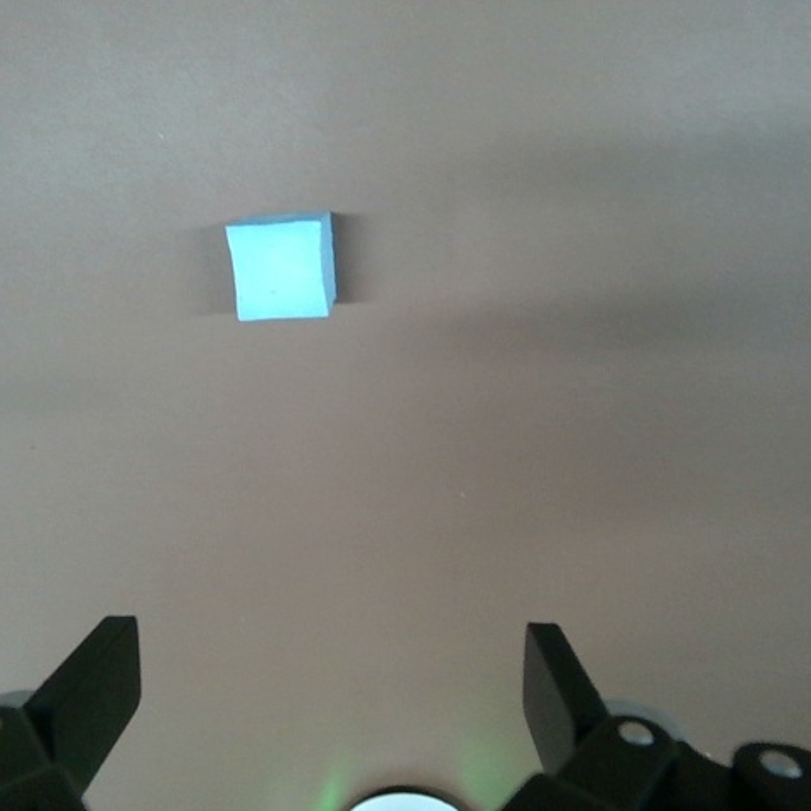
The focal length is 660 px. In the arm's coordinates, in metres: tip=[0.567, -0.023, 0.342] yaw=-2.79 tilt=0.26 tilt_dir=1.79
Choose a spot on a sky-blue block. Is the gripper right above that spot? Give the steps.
Sky-blue block: at (284, 254)
Spot straight below the gripper: (375, 338)
Error right in the picture: about -0.053 m
Error up in the picture: about 0.070 m
Picture right, in the arm's axes = (cos(yaw), sin(yaw)) = (cos(-2.79), sin(-2.79)) = (-0.939, -0.344)
Picture up, in the arm's axes = (-sin(yaw), cos(yaw)) = (0.344, -0.939)
Move = error right * picture right + error up * picture up = -0.053 * (-0.939, -0.344) + 0.070 * (0.344, -0.939) = (0.074, -0.047) m
New position = tip + move = (0.567, -0.023) + (0.074, -0.047) = (0.641, -0.070) m
Length of the move = sqrt(0.074^2 + (-0.047)^2) = 0.088 m
Lined up (within 0.02 m)? 0.088 >= 0.02, so no
